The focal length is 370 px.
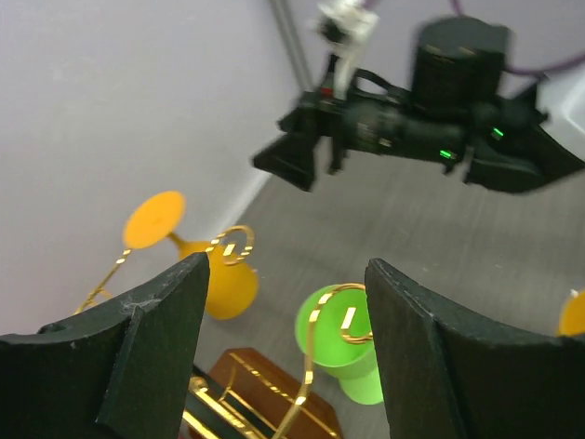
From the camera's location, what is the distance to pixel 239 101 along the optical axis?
70.6 centimetres

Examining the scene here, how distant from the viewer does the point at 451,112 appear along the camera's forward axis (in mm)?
291

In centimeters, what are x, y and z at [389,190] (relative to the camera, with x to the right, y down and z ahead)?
(17.2, -5.2, 64.9)

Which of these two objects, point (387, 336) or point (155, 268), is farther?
point (155, 268)

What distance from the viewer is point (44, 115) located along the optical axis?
0.447 metres

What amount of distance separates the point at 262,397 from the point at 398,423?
0.419m

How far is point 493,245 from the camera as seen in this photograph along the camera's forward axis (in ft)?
1.713

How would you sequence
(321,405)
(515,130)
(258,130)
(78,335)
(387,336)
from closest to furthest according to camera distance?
(78,335) < (387,336) < (515,130) < (321,405) < (258,130)

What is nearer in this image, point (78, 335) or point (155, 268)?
point (78, 335)

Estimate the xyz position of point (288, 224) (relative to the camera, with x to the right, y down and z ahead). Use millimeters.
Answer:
(-7, 9, 675)

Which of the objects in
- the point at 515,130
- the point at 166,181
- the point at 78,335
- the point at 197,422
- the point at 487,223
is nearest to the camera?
the point at 78,335

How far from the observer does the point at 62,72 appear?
0.453m

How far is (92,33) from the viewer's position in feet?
1.544

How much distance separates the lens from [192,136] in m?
0.635

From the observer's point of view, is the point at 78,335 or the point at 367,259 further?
the point at 367,259

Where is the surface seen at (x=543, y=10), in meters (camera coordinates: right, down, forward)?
(0.362, -0.301, 0.521)

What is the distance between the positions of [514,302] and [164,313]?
0.494 meters

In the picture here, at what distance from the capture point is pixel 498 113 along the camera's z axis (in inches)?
11.29

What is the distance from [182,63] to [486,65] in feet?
1.577

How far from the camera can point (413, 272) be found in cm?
53.6

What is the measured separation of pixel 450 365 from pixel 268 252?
58.4 cm

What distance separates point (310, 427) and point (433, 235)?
12.82 inches

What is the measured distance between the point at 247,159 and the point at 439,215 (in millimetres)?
391
